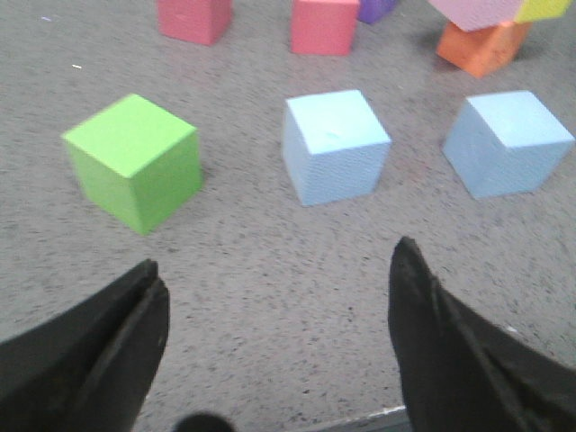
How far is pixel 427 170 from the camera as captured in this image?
376 mm

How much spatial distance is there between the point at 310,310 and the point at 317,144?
0.11m

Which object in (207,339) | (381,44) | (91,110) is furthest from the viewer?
(381,44)

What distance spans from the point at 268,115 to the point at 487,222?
20.7 cm

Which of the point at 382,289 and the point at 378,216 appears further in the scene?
the point at 378,216

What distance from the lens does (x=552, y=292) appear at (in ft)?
1.01

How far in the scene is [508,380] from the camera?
2.79 inches

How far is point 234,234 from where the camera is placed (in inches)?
12.56

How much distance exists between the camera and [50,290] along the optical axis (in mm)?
281

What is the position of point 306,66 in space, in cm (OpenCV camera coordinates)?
(1.9, -13.6, 46.5)

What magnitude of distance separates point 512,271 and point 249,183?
0.20 metres

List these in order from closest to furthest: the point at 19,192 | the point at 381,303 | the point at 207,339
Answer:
the point at 207,339 < the point at 381,303 < the point at 19,192

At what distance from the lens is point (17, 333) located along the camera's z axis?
0.26 meters

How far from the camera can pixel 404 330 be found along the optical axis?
106mm

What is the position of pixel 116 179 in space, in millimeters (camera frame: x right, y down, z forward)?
(-107, -10, 275)

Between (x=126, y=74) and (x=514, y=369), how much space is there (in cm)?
43.5

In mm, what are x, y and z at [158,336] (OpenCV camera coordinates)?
(-31, 33, 105)

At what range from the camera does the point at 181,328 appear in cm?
27.0

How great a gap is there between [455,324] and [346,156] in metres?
0.23

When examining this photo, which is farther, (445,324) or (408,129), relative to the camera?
(408,129)

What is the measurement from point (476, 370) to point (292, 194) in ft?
0.90

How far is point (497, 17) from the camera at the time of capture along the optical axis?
1.377 ft

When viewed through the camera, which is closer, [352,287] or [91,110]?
[352,287]
